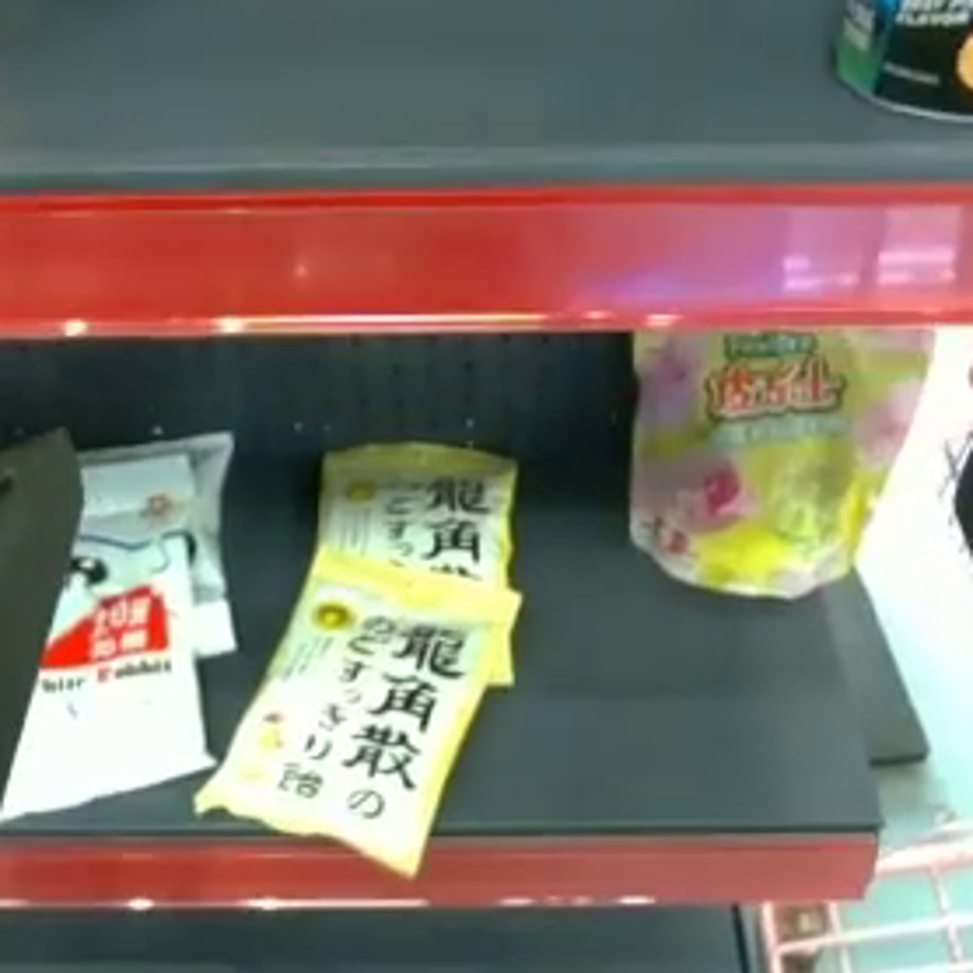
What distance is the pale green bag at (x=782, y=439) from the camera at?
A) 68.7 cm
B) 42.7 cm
A) 68.7 cm
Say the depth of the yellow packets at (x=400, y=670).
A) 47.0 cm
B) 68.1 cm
B) 68.1 cm
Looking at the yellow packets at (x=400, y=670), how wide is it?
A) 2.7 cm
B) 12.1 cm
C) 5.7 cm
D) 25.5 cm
B) 12.1 cm
